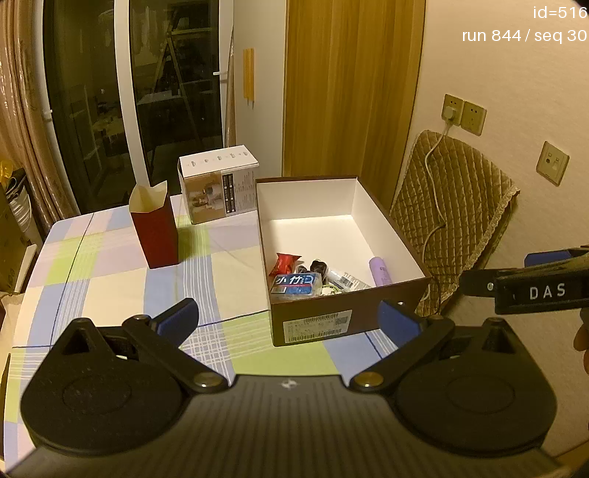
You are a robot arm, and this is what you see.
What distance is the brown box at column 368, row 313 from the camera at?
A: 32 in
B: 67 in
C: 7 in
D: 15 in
D: 15 in
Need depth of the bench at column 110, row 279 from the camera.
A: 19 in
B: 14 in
A: 19 in
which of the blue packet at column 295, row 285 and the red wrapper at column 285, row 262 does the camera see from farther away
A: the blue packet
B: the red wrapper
B: the red wrapper
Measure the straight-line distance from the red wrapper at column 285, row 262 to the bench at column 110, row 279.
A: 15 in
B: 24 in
A: 15 in
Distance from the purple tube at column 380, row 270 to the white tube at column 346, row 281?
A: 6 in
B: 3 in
B: 3 in
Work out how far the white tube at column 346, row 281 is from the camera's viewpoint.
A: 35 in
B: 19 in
B: 19 in
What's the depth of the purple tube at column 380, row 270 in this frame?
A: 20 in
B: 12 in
A: 20 in
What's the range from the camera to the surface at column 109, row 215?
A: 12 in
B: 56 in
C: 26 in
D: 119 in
C: 26 in
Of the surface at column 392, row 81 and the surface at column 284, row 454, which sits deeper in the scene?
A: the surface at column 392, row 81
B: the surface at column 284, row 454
A: the surface at column 392, row 81
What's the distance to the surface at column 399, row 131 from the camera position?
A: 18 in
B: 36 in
B: 36 in
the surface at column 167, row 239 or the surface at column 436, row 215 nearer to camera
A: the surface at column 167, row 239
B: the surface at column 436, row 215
A: the surface at column 167, row 239
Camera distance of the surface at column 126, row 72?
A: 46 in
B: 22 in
A: 46 in
